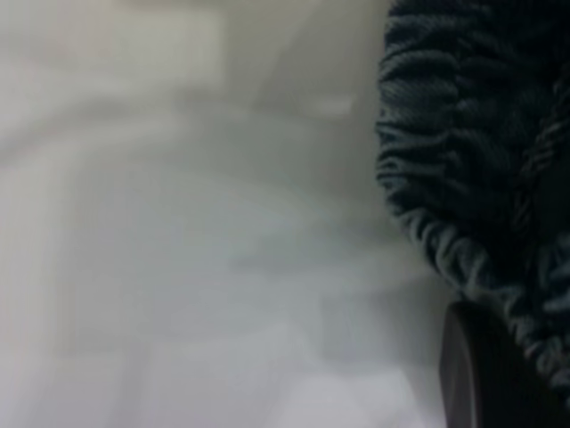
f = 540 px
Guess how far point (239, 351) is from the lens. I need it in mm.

140 millimetres

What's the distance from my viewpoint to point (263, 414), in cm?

14.5 centimetres

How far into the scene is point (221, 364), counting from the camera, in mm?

140 millimetres

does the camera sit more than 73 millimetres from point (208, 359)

Yes

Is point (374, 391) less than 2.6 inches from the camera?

No

